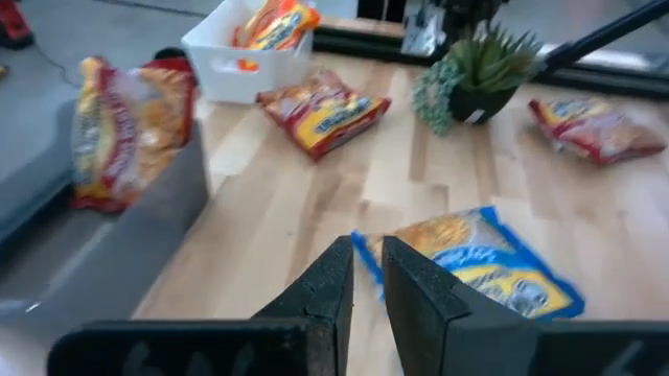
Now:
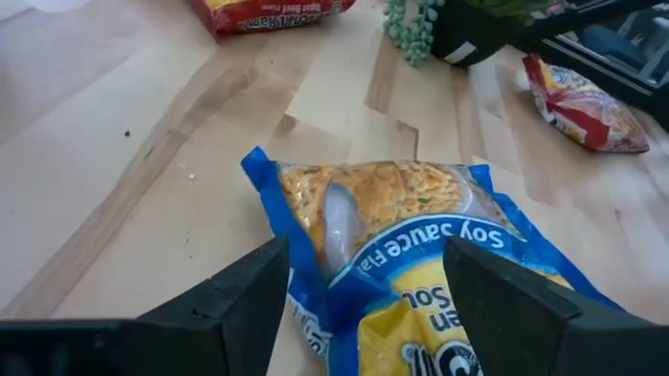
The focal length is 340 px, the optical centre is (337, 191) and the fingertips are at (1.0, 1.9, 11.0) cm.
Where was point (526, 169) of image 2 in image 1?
[534, 195]
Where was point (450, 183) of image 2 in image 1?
[463, 225]
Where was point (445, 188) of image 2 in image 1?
[460, 230]
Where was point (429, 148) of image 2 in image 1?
[456, 199]
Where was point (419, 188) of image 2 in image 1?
[443, 234]
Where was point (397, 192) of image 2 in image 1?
[430, 239]
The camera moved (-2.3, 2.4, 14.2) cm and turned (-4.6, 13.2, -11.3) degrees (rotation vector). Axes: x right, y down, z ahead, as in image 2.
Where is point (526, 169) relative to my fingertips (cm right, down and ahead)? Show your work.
Match in image 1: (534, 195)
Lens distortion: small
Without the rotation = (534, 195) rotated by (4.6, -13.2, 11.3) degrees = (439, 196)
Parallax in x = 439 − 526 = -87 px
Pixels from centre = 439 − 337 = 102 px
Depth = (focal length × move right − pixels from centre × move ahead) ÷ parallax = (340 × (-2.3) − 102 × 14.2) ÷ (-87) = (-782 − 1448.4) ÷ (-87) = -2230.4 ÷ (-87) = 25.6 cm
Right of the camera ≈ 14.4 cm
Down from the camera ≈ -1.6 cm
From the fingertips = (right, down, depth) − fingertips = (14.4, -1.6, 25.6) − (1.0, 1.9, 11.0) = (13.4, -3.5, 14.6) cm
Between the fingers? no
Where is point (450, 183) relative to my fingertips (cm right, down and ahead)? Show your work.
Match in image 1: (463, 225)
Lens distortion: small
Without the rotation = (463, 225) rotated by (4.6, -13.2, 11.3) degrees = (374, 212)
Parallax in x = 374 − 450 = -76 px
Pixels from centre = 374 − 337 = 37 px
Depth = (focal length × move right − pixels from centre × move ahead) ÷ parallax = (340 × (-2.3) − 37 × 14.2) ÷ (-76) = (-782 − 525.4) ÷ (-76) = -1307.4 ÷ (-76) = 17.2 cm
Right of the camera = (x − centre x) × depth ÷ focal length = (450 − 337) × 17.2 ÷ 340 = 5.7 cm
Down from the camera = (y − centre y) × depth ÷ focal length = (183 − 191) × 17.2 ÷ 340 = -0.4 cm
From the fingertips = (right, down, depth) − fingertips = (5.7, -0.4, 17.2) − (1.0, 1.9, 11.0) = (4.7, -2.3, 6.2) cm
Between the fingers? no
